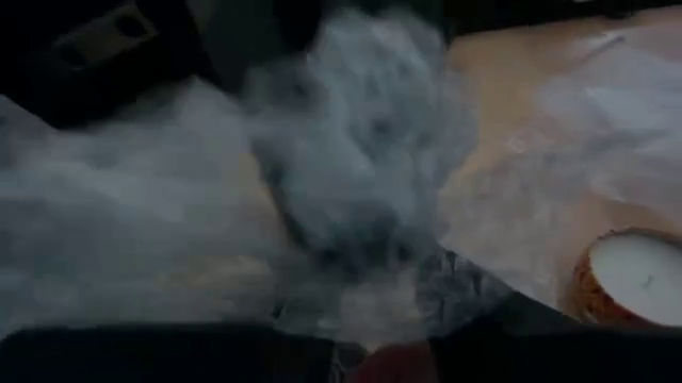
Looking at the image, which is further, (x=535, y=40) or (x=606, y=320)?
(x=535, y=40)

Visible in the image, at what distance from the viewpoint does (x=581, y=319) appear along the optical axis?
198 mm

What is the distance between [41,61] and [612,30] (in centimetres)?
52.7

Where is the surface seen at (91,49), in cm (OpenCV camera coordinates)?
(-7.2, -4.1, 9.8)

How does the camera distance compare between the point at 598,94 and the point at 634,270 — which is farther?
the point at 598,94

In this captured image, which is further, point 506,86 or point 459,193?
point 506,86

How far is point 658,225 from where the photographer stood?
227 millimetres

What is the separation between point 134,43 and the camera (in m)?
0.097

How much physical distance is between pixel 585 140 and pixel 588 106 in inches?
2.01

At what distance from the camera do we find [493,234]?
0.249 m

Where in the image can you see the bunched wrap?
(357, 149)

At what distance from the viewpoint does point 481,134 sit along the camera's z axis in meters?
0.325

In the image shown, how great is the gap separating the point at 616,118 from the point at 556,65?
0.351ft

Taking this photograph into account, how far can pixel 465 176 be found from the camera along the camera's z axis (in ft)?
0.962

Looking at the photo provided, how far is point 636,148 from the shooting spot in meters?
0.271

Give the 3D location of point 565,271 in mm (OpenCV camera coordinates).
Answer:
(142, 50, 219)

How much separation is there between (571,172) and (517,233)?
0.253 ft

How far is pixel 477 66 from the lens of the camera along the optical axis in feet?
1.341
